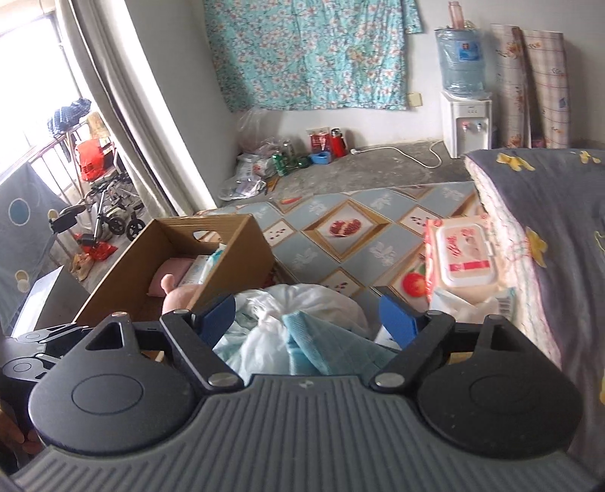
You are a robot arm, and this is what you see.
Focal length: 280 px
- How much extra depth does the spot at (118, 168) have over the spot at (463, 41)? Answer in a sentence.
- The additional distance from the camera to the spot at (118, 168), beyond the spot at (463, 41), is 59.9 cm.
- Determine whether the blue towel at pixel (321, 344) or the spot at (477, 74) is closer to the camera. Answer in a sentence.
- Of the blue towel at pixel (321, 344) and the spot at (477, 74), the camera is closer to the blue towel at pixel (321, 344).
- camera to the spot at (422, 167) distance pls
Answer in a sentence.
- Seen from the camera, the spot at (422, 167) lies at a depth of 148.1 cm.
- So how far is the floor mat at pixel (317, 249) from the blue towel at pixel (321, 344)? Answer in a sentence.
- Going straight from the floor mat at pixel (317, 249) to the blue towel at pixel (321, 344) covers 29.4 cm.
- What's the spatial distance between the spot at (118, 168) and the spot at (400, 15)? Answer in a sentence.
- The vector from the spot at (118, 168) to the spot at (400, 15) has a length of 203.0 cm.
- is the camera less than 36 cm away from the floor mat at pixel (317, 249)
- No
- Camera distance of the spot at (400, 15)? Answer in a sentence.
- From where the picture was taken, the spot at (400, 15) is about 118.8 cm away.
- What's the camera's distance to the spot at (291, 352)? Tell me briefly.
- The depth at the spot at (291, 352) is 26.2 cm.
